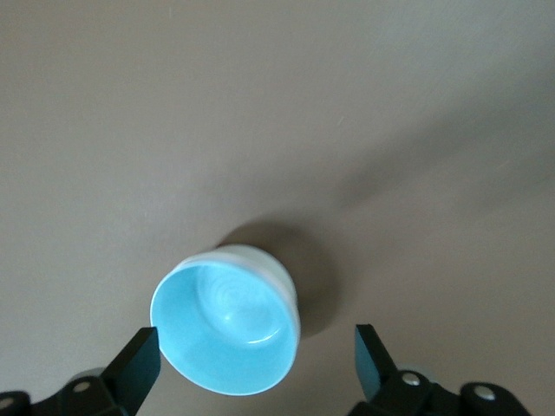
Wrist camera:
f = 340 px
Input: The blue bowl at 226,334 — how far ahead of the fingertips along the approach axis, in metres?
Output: 0.125 metres
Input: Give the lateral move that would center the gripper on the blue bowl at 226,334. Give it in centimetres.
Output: left 3.5 centimetres
